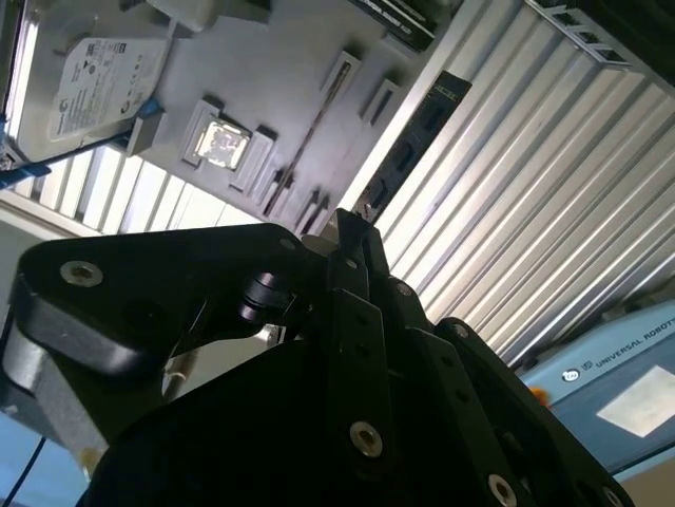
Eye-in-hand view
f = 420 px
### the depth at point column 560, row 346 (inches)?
16.4

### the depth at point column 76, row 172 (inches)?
14.4

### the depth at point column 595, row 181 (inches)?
13.9

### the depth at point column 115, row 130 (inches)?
11.5

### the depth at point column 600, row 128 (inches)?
13.1

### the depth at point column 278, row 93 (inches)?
12.7

